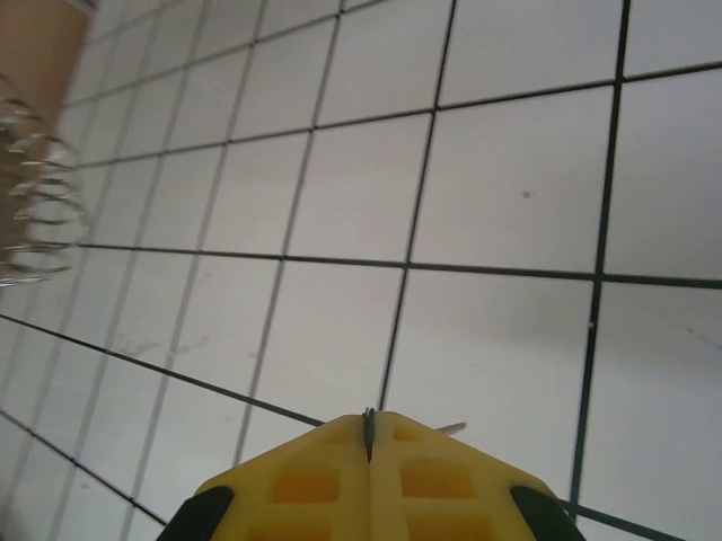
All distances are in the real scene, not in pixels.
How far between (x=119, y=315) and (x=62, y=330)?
0.355ft

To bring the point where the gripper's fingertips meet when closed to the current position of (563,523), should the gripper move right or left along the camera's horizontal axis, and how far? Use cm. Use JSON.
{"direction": "right", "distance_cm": 2.3}

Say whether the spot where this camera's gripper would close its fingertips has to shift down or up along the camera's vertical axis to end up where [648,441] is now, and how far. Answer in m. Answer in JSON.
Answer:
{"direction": "down", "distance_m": 0.032}

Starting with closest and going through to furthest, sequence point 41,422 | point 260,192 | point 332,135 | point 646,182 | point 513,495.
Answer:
point 513,495
point 646,182
point 332,135
point 260,192
point 41,422

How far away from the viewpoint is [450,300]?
23.8 centimetres

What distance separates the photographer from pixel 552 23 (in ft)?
0.81

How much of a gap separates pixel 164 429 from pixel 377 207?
0.23 meters

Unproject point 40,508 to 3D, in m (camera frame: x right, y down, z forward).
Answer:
(-0.295, 0.215, 0.407)

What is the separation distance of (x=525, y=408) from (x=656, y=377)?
0.180 feet

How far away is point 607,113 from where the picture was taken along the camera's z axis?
0.22 meters

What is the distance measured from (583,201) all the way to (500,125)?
0.07 metres

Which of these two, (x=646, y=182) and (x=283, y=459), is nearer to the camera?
(x=283, y=459)

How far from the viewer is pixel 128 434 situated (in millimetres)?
363

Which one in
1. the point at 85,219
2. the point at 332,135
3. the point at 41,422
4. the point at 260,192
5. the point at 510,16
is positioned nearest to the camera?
the point at 510,16

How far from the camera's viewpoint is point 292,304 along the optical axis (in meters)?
0.30

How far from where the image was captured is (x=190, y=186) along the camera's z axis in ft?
1.32

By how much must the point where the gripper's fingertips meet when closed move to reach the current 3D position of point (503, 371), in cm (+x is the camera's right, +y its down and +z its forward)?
(6.7, 1.2, 12.1)

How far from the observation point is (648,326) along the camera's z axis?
0.19m

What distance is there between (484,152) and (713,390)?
153 mm

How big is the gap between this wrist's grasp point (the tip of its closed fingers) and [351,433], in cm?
1.5

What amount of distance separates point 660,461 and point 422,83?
23.9 centimetres

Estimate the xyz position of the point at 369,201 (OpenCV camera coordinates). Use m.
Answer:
(0.006, -0.047, 0.285)

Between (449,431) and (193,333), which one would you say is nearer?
(449,431)

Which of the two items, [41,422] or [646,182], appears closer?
[646,182]

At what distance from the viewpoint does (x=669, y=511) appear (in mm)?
168

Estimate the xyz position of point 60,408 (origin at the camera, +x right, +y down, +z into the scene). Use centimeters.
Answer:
(-29.4, 13.1, 43.2)

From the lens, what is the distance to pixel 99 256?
0.47 meters
